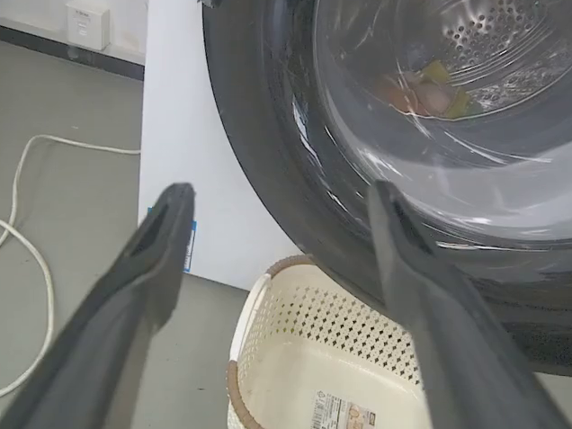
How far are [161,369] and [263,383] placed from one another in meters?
0.134

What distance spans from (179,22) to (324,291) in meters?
0.379

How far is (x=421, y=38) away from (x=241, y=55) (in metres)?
0.181

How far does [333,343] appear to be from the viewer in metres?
0.651

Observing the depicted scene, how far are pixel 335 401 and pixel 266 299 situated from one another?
17.5cm

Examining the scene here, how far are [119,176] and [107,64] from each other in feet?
1.399

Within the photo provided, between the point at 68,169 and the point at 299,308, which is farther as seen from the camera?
the point at 68,169

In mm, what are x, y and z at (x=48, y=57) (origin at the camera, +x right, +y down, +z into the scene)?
(-612, -402, 1081)

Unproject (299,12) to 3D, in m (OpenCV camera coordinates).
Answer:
(0.012, -0.180, 0.376)

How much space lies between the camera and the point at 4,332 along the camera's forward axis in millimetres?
580

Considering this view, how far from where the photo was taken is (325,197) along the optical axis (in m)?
0.455

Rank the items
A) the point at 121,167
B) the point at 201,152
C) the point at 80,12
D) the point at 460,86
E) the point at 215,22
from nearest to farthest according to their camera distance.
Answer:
1. the point at 215,22
2. the point at 460,86
3. the point at 201,152
4. the point at 121,167
5. the point at 80,12

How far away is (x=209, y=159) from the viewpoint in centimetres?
51.9

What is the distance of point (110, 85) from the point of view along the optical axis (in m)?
1.040

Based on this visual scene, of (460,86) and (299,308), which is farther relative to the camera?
(299,308)

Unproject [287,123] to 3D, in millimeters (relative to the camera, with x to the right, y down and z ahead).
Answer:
(1, -90, 431)

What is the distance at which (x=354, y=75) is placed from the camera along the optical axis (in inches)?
17.38

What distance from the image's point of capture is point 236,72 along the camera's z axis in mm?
405

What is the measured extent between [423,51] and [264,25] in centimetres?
16.6

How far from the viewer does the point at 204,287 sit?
2.266ft

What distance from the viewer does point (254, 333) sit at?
0.560m

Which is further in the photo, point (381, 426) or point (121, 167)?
point (121, 167)

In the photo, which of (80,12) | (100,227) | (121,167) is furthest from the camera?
(80,12)
